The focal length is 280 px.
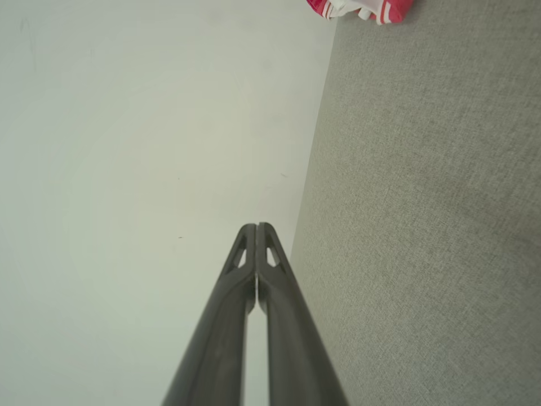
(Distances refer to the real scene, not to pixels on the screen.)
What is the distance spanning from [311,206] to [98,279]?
514 mm

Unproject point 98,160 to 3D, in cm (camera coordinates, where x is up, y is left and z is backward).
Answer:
(8.3, 34.0, -54.3)

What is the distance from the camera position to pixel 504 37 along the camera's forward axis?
141 millimetres

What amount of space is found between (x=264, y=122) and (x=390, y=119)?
38.9 centimetres

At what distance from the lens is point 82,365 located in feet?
2.12

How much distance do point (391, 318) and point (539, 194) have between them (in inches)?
4.90

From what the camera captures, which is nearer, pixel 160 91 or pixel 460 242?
pixel 460 242

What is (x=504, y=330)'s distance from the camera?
12.4 cm

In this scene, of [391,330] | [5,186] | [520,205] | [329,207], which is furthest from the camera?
[5,186]

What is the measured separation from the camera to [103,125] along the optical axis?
537 mm

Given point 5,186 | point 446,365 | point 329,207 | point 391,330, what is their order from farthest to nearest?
point 5,186, point 329,207, point 391,330, point 446,365

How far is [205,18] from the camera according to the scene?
1.694ft

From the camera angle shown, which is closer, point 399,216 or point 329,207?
point 399,216

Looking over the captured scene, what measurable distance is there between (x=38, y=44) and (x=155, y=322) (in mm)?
608

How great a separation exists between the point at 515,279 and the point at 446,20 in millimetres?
163

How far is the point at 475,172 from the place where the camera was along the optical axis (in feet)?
0.49

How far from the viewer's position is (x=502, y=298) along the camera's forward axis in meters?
0.13

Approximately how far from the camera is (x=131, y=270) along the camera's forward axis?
1.984ft

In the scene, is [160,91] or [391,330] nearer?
[391,330]

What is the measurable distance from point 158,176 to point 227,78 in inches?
9.74

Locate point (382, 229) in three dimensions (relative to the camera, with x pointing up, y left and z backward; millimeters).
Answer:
(-22, -92, -225)

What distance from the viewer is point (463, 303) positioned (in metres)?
0.15

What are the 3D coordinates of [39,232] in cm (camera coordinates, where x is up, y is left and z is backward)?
(-5.9, 47.8, -54.8)
